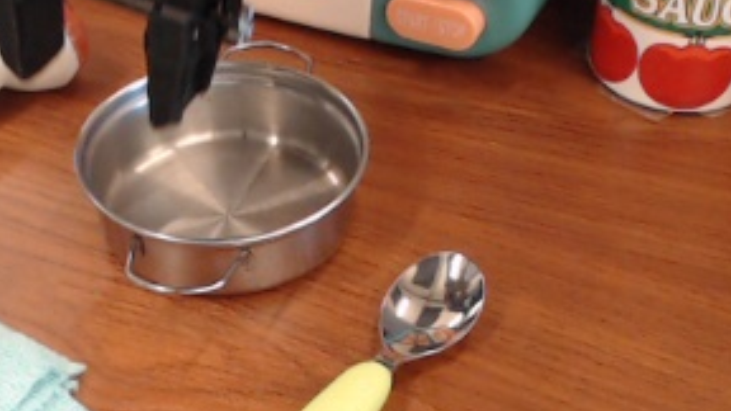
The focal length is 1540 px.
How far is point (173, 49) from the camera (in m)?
0.478
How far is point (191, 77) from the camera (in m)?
0.485
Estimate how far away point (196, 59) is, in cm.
48.0
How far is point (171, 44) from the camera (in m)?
0.477
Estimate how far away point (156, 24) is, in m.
0.474
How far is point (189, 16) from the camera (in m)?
0.468
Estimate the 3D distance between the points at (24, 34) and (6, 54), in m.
0.010
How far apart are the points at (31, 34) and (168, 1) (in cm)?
6.2
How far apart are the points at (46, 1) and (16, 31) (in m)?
0.018
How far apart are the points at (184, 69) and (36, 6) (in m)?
0.065
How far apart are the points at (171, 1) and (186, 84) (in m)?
0.028
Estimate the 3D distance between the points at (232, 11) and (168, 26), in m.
0.020
